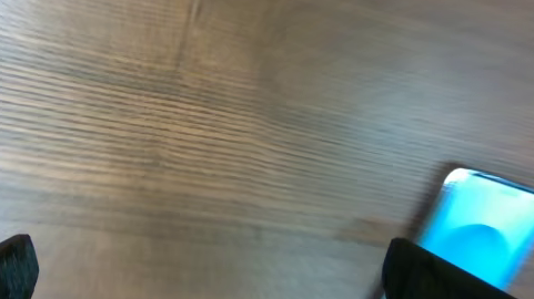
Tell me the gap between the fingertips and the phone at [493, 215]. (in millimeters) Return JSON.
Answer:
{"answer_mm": 176}
